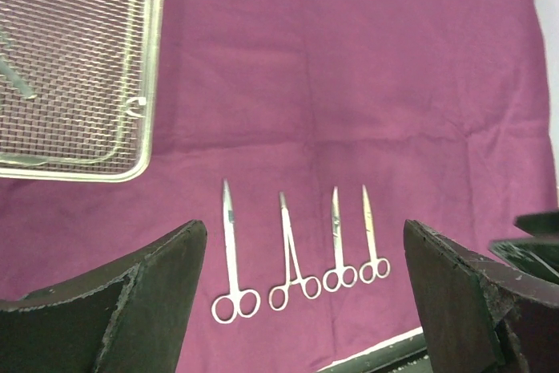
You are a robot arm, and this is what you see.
<question>How far to the side of the end effector does the purple cloth at (x=341, y=87) lie? Reply in plain English.</question>
<answer>Around 5.1 centimetres right.</answer>
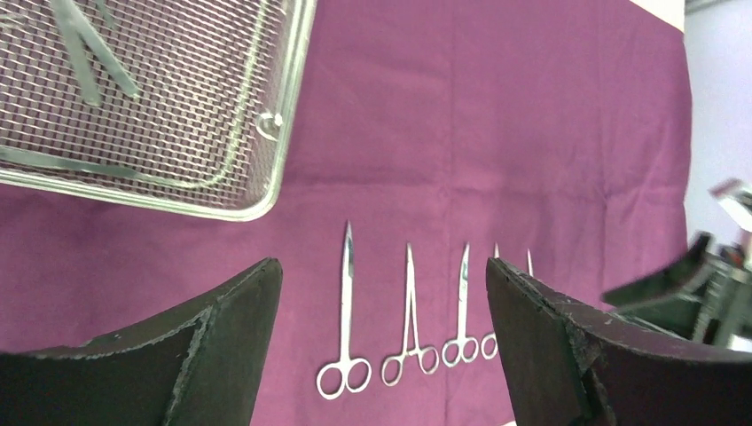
<question>How far to the side of the end effector does the tweezers at (x=79, y=33) lie? Reply in plain English.</question>
<answer>Around 19.5 centimetres left.</answer>
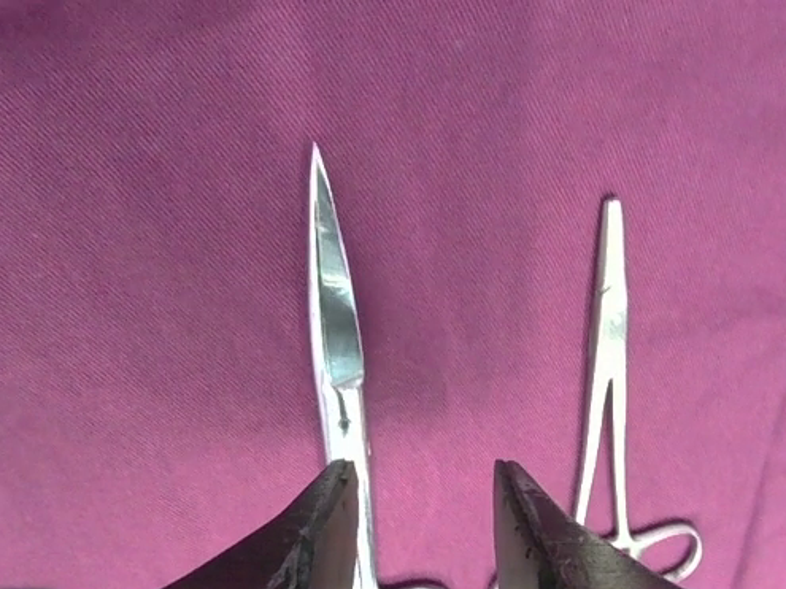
<question>How far to the side of the end effector does the scissors at (x=335, y=334) lie? Reply in plain English.</question>
<answer>Around 1.9 centimetres left.</answer>
